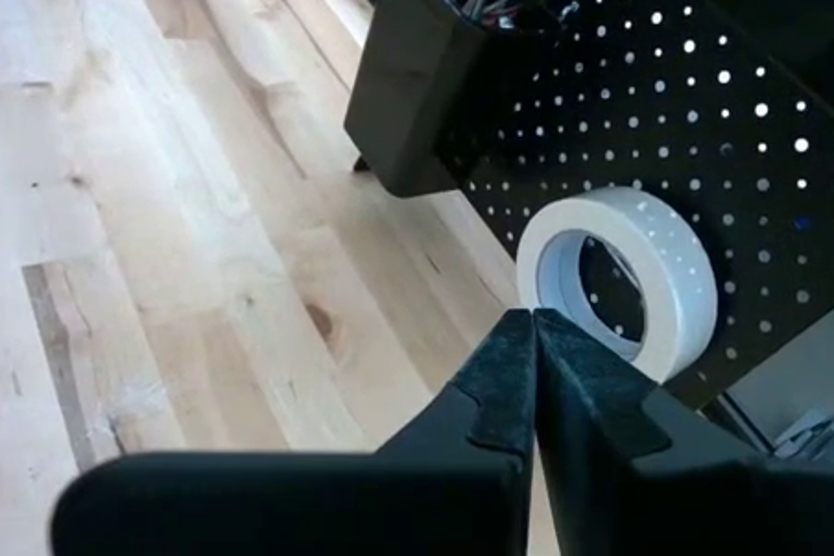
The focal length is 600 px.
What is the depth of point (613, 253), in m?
0.34
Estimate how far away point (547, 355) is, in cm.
8.5
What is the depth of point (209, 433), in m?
0.29
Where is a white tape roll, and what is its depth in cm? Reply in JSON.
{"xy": [617, 215], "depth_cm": 30.5}
